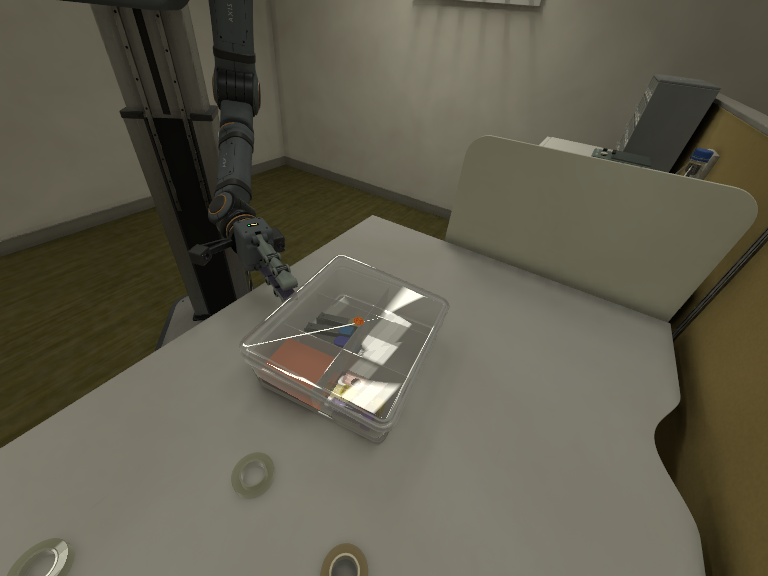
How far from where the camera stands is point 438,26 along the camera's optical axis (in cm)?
201.1

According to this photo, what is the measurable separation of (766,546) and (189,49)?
121.8 centimetres

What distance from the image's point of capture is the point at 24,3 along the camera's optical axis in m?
1.530

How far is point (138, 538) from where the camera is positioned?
32.0cm

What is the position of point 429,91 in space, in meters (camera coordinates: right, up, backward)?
(0.306, 1.323, -2.223)

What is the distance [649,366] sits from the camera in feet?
1.823

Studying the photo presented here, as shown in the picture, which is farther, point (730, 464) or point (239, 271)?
point (239, 271)

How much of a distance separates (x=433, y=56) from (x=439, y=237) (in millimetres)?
1148

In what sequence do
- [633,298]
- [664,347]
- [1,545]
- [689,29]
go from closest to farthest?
[1,545], [664,347], [633,298], [689,29]

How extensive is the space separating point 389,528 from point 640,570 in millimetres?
258

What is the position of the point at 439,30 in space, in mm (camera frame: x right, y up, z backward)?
(339, 1574, -2018)

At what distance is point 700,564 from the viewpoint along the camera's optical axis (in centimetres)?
34.4

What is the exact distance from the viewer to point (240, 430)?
1.348ft

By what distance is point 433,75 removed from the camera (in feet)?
7.089

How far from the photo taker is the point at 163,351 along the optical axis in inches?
19.41

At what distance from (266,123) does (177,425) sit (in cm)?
305.8

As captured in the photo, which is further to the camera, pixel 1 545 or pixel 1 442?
pixel 1 442

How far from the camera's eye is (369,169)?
2778 millimetres

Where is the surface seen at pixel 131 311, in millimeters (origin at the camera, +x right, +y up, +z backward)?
(-1191, -111, -1558)

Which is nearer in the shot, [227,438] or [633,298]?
[227,438]

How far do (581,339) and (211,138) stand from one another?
98.4 centimetres

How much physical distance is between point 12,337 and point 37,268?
1.763 ft

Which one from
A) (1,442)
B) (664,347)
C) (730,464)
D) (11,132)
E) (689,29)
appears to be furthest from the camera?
(11,132)
